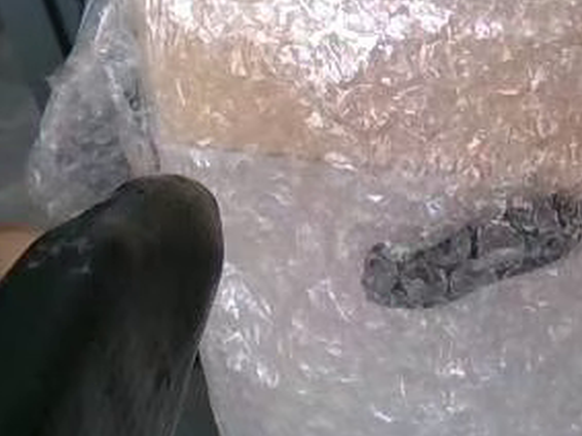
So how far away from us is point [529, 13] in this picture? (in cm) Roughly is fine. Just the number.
16
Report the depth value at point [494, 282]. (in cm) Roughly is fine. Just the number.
19
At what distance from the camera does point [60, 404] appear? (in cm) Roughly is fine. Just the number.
7
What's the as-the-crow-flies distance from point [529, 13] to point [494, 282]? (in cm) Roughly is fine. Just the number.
6
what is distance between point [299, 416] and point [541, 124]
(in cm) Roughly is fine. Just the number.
12
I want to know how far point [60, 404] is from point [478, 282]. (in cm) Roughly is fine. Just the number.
14
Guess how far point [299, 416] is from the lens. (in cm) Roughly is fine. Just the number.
25
